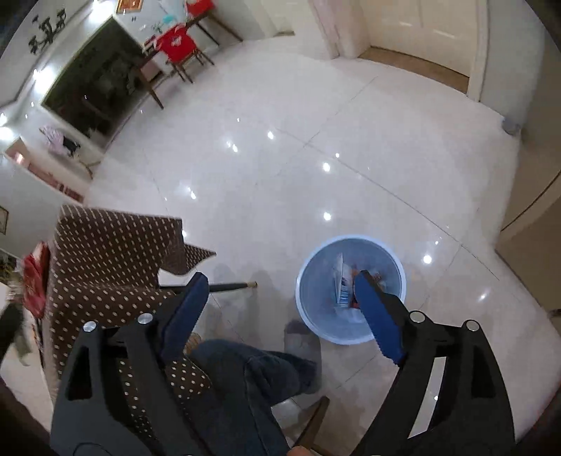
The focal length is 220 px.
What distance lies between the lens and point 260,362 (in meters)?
0.290

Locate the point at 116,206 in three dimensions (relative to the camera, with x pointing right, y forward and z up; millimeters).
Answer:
(-1646, 1705, 113)

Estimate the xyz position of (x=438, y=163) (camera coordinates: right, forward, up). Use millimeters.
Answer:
(632, 679, 215)

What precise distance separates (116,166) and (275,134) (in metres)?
2.458

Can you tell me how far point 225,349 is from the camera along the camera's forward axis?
0.271m

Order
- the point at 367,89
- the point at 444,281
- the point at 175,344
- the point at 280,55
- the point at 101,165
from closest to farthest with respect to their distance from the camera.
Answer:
the point at 175,344 < the point at 444,281 < the point at 367,89 < the point at 280,55 < the point at 101,165

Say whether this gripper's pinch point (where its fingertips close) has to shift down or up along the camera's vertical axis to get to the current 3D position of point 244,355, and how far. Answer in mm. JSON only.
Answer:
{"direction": "down", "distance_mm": 174}

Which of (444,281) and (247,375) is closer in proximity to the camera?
(247,375)

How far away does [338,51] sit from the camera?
1.158 m

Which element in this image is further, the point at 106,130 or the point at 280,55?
the point at 106,130

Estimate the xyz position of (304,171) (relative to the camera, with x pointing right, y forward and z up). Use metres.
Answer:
(0.100, 0.921, 0.199)

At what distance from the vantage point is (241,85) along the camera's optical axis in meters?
1.532

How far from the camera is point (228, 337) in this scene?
758 millimetres

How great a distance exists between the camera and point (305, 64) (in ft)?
4.306

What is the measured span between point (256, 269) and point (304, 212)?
11.49 inches

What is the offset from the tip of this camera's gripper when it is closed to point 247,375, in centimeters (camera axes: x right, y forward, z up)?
(-4.8, 11.6, -18.8)

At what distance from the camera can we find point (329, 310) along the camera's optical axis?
1.819 feet

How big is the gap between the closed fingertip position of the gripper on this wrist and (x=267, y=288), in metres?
0.691

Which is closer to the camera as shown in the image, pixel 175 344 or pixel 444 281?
pixel 175 344

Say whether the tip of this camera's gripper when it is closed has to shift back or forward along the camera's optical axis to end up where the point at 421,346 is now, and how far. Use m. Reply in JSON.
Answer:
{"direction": "back", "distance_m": 0.072}

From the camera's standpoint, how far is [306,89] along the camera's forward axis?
45.75 inches

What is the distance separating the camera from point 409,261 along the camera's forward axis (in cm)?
61.3

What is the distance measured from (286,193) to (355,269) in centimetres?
44.4

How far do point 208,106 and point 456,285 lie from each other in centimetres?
200.0

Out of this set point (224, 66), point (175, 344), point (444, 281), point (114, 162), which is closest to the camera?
point (175, 344)

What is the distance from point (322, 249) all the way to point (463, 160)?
2.384 feet

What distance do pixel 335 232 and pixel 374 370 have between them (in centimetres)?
50.8
